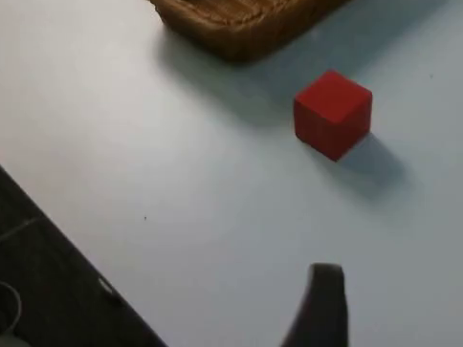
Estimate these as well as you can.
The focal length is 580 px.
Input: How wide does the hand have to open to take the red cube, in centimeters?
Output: I'd say 7.4 cm.
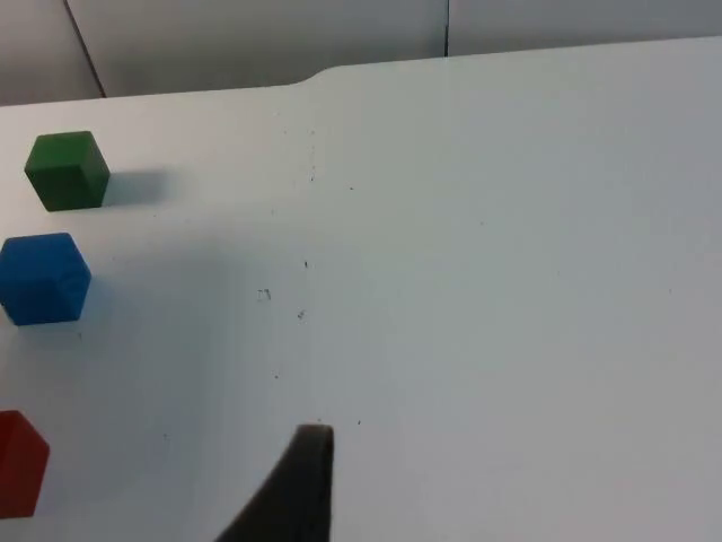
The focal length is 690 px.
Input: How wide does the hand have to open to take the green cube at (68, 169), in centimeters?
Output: I'd say 7.2 cm.
